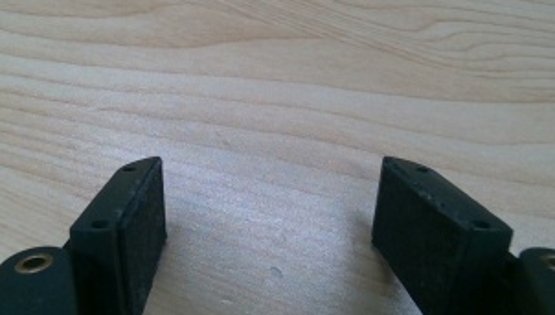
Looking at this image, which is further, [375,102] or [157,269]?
[375,102]

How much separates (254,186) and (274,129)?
0.069ft

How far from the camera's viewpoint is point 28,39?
0.136m

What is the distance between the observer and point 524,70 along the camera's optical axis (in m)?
0.149

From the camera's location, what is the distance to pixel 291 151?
122 mm

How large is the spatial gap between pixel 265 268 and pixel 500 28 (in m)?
0.128

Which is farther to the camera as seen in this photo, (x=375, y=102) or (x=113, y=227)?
(x=375, y=102)

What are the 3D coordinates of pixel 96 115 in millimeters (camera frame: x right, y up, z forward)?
(-58, 13, 122)

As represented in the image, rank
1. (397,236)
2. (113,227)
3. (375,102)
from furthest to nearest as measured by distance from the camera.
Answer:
(375,102)
(397,236)
(113,227)

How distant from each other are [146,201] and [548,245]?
10.8 centimetres

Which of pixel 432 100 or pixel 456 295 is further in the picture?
pixel 432 100

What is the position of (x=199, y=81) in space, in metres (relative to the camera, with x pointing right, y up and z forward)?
(-0.026, 0.025, 0.133)

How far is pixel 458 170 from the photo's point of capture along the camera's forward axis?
0.125 metres

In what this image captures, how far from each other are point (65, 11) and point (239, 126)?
0.274 ft

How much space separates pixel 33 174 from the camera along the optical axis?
0.110 meters

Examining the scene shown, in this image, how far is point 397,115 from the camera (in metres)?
0.134

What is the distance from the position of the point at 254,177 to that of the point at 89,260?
0.199 feet

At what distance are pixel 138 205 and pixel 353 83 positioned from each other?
9.1 cm

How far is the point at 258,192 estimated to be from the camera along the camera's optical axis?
0.114 m

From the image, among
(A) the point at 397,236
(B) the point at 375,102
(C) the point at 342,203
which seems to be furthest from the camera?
(B) the point at 375,102

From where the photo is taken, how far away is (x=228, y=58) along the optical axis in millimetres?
139

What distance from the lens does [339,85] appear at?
0.138 metres

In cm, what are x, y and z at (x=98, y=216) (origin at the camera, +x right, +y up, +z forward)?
(-3.0, -1.0, 6.5)
